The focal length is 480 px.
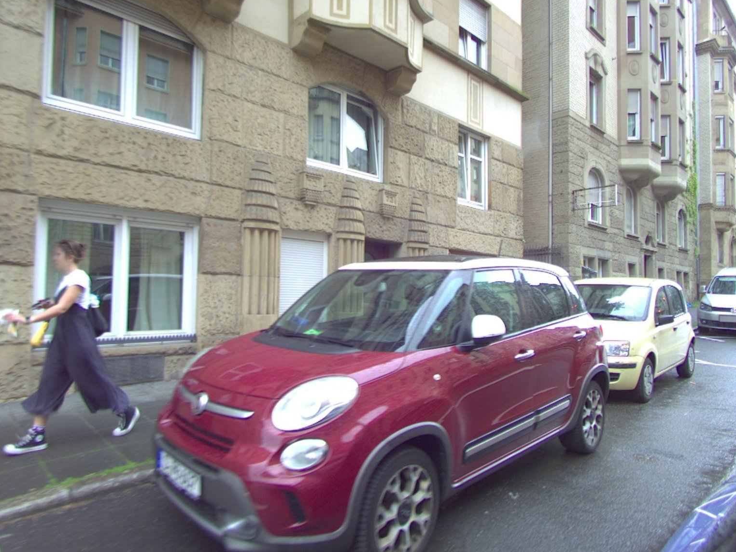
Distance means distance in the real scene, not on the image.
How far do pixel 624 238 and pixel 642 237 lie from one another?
6.19 ft

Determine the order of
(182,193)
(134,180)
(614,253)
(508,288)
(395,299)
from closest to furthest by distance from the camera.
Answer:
1. (508,288)
2. (395,299)
3. (134,180)
4. (182,193)
5. (614,253)

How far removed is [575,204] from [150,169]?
1330 centimetres

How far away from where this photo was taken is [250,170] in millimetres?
7075

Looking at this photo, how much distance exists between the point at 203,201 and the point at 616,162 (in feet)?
53.7

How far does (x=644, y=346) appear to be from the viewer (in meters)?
6.18

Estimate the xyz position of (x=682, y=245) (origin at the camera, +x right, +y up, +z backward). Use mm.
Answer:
(14664, 1402, -23915)

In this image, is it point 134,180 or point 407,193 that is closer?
point 134,180

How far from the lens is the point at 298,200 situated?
7741mm

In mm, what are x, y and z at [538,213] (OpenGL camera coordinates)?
(5484, 1957, -16154)

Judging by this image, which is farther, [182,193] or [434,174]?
[434,174]

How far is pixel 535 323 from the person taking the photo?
3658mm

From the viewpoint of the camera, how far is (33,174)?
507 centimetres

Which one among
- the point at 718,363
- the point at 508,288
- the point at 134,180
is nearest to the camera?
the point at 508,288

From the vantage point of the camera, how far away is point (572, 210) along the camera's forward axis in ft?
50.3

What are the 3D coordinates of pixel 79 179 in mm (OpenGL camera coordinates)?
(-3422, 1099, -5400)

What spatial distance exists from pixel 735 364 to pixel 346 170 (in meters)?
7.46

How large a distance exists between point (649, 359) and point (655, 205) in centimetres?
1785

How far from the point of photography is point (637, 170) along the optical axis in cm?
1868

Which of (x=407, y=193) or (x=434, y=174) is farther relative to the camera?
(x=434, y=174)

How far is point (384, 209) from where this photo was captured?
9.16m

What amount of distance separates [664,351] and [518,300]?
4069mm

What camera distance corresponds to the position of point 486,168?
12.2 metres
